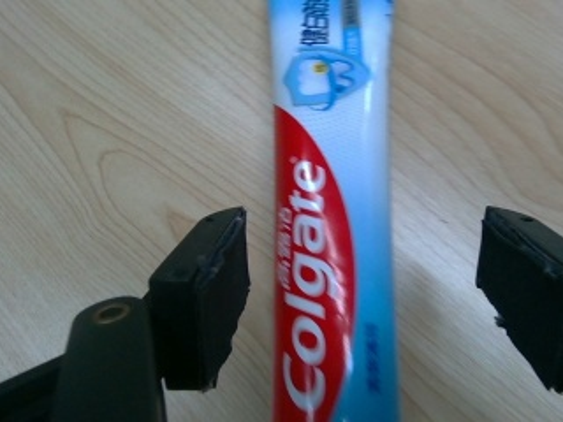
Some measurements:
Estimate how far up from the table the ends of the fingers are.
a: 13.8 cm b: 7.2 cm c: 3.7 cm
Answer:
c
